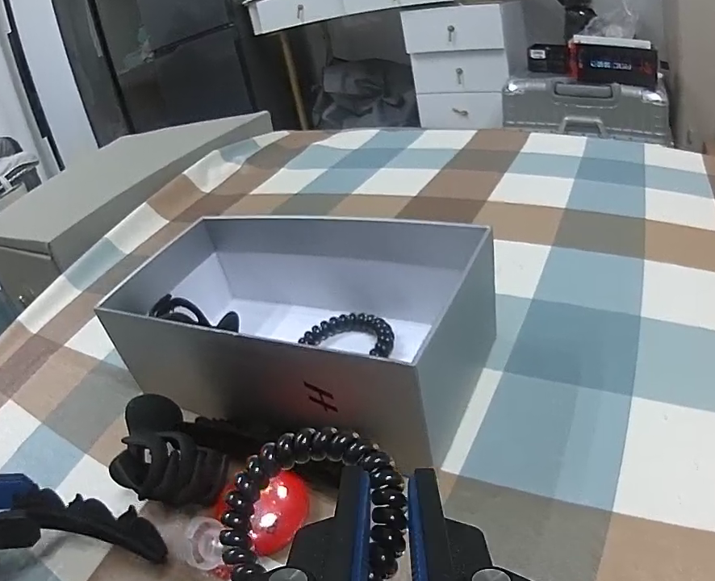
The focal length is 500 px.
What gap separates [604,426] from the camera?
0.624ft

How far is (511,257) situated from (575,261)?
43mm

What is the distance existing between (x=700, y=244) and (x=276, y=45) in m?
2.019

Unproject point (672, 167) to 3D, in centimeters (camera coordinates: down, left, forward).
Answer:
(-12.9, -29.9, 40.1)

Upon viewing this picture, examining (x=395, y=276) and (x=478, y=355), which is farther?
(x=395, y=276)

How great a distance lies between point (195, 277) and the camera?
0.994 feet

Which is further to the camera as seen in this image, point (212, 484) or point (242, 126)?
point (242, 126)

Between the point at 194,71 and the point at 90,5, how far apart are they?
91.0 cm

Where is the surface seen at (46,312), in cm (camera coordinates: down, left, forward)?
(1.1, 29.2, 40.1)

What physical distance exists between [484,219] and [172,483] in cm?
28.4

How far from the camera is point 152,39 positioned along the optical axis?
194.0 centimetres

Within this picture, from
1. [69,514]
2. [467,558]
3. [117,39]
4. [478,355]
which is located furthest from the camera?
[117,39]

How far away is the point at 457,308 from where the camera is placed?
0.187 meters

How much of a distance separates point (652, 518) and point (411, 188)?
349 millimetres

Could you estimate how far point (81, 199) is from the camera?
1.764 ft

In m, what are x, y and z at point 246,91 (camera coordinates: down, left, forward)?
(-0.834, 0.464, 1.923)

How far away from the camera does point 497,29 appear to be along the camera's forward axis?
139.3cm

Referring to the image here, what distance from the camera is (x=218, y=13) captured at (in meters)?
1.748

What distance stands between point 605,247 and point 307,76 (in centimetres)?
202.8

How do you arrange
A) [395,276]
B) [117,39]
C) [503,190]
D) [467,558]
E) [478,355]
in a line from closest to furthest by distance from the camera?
[467,558], [478,355], [395,276], [503,190], [117,39]

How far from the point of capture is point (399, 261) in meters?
0.255

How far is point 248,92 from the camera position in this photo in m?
1.921

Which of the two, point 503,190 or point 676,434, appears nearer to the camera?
point 676,434
